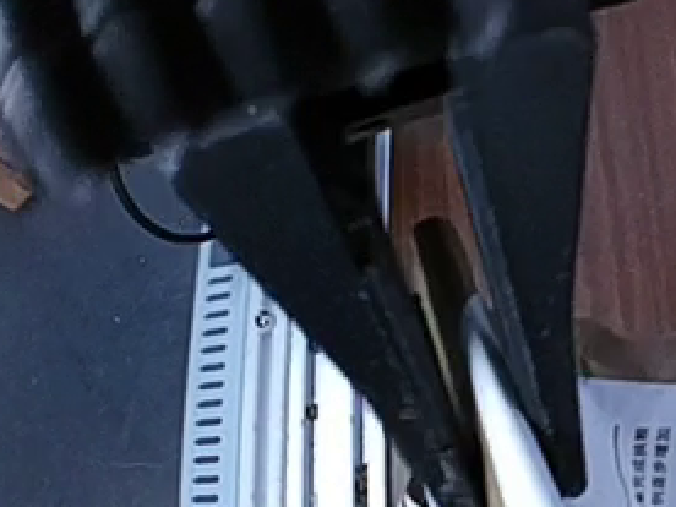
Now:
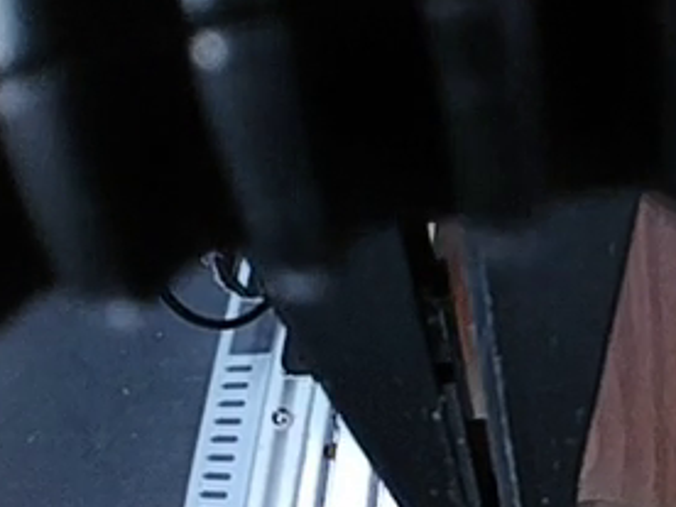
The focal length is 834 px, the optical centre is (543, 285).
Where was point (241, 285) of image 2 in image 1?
hidden
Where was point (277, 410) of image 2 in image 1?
[260, 313]
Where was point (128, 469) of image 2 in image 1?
[128, 392]
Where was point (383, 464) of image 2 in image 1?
moved
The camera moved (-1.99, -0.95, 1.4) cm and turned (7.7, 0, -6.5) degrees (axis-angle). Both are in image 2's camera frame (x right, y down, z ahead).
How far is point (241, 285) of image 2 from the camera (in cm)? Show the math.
In image 1: hidden, so can't triangulate
Estimated depth ≈ 49.4 cm
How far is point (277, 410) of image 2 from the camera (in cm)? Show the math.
In image 1: (260, 313)
Lens distortion: too large to triangulate
Estimated depth ≈ 44.1 cm
